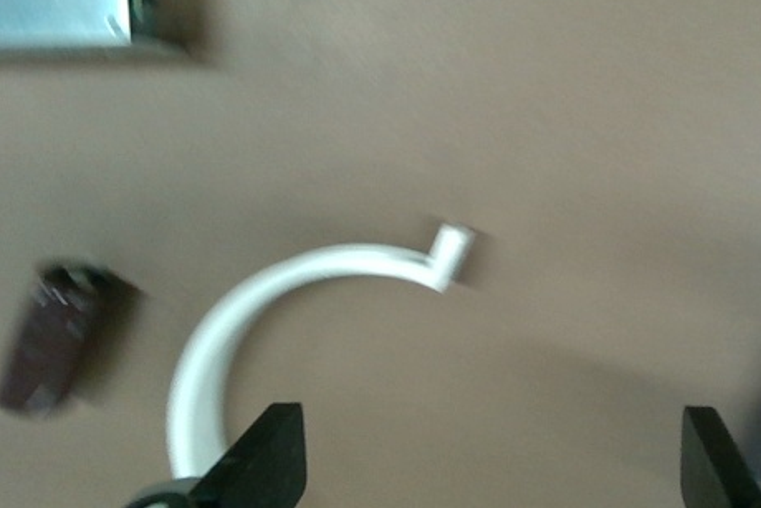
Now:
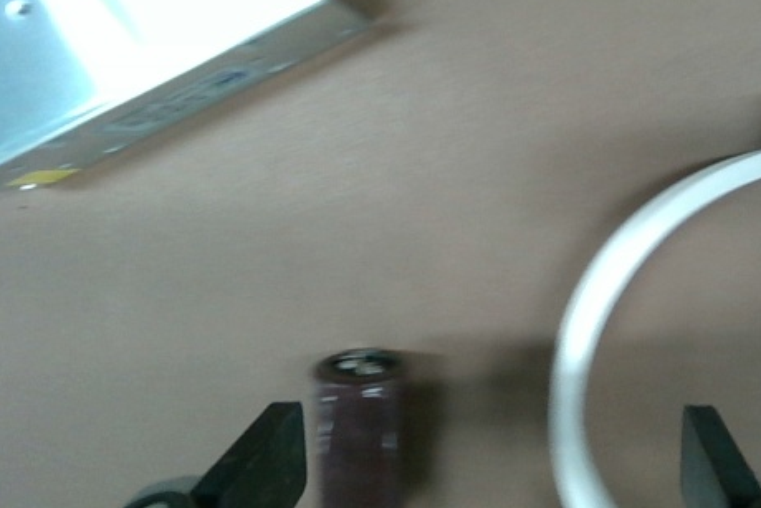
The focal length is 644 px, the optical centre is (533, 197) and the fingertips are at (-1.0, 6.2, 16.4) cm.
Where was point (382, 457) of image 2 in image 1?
[63, 343]
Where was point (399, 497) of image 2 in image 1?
[70, 372]
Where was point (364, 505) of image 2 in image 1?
[38, 368]
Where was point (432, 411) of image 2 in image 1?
[124, 326]
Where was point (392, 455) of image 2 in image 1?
[76, 344]
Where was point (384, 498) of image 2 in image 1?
[54, 370]
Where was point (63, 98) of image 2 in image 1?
out of view
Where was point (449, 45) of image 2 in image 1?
[232, 89]
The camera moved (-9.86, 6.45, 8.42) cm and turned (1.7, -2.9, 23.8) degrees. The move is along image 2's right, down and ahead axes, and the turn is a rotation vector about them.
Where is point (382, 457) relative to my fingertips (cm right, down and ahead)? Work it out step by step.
In image 1: (63, 343)
Lens distortion: small
With the camera's turn undone = (63, 343) rotated by (-1.7, 2.9, -23.8) degrees = (205, 525)
Parallax in x = 205 - 382 = -177 px
Pixels from centre = 205 - 533 = -328 px
Depth = (focal length * move right - pixels from centre * move ahead) / parallax = (644 * (-9.86) - (-328) * 8.42) / (-177) = (-6349.84 - (-2761.76)) / (-177) = -3588.08 / (-177) = 20.3 cm
Right of the camera = (x - centre x) * depth / focal length = (382 - 533) * 20.3 / 644 = -4.8 cm
Down from the camera = (y - centre y) * depth / focal length = (457 - 197) * 20.3 / 644 = 8.2 cm
From the fingertips = (right, down, depth) - fingertips = (-4.8, 8.2, 20.3) - (-1.0, 6.2, 16.4) = (-3.8, 2.0, 3.9) cm
Between the fingers? no
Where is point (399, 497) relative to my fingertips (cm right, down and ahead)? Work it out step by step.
In image 1: (70, 372)
Lens distortion: small
With the camera's turn undone = (70, 372) rotated by (-1.7, 2.9, -23.8) degrees = (222, 549)
Parallax in x = 222 - 399 = -177 px
Pixels from centre = 222 - 533 = -311 px
Depth = (focal length * move right - pixels from centre * move ahead) / parallax = (644 * (-9.86) - (-311) * 8.42) / (-177) = (-6349.84 - (-2618.62)) / (-177) = -3731.22 / (-177) = 21.1 cm
Right of the camera = (x - centre x) * depth / focal length = (399 - 533) * 21.1 / 644 = -4.4 cm
Down from the camera = (y - centre y) * depth / focal length = (497 - 197) * 21.1 / 644 = 9.8 cm
From the fingertips = (right, down, depth) - fingertips = (-4.4, 9.8, 21.1) - (-1.0, 6.2, 16.4) = (-3.4, 3.6, 4.7) cm
Between the fingers? no
